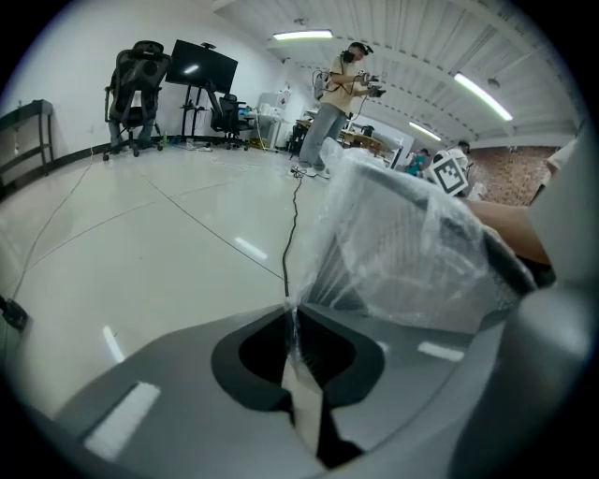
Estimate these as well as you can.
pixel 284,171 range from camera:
52.7 inches
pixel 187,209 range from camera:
16.6 inches
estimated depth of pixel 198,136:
80.9 inches
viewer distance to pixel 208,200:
19.8 inches
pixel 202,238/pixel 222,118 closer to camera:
pixel 202,238
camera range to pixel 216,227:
15.5 inches
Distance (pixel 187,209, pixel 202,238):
7.0 inches
